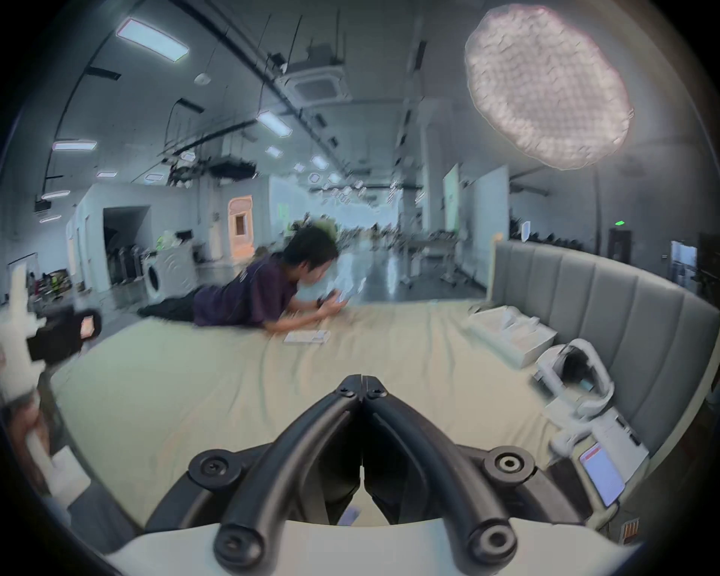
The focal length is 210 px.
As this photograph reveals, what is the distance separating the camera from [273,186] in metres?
6.38

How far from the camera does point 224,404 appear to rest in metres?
0.40

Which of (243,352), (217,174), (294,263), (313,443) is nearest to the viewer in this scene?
(313,443)

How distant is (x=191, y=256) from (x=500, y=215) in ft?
13.56

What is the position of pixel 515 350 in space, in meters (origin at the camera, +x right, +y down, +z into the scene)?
(0.465, 0.185, 0.514)

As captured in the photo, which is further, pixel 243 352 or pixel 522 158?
pixel 522 158

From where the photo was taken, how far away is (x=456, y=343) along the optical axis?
67.0 cm

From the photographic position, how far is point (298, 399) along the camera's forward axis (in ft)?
1.47

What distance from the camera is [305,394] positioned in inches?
18.31

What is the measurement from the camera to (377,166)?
6647 millimetres

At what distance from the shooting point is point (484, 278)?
296.6cm

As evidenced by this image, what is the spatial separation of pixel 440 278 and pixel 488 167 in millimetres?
4432

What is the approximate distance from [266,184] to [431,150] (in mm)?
5311

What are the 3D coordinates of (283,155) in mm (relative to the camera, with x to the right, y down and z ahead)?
(-2649, -4604, 6185)

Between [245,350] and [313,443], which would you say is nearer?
[313,443]

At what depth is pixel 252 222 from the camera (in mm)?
6547

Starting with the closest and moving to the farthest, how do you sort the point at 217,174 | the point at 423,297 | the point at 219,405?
1. the point at 219,405
2. the point at 423,297
3. the point at 217,174

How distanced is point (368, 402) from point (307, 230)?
0.83m

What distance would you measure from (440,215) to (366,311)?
209.40 inches

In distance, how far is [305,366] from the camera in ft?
1.90

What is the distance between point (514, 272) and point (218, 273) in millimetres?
5739

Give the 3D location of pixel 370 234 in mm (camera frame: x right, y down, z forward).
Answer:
(337, -1674, 6466)
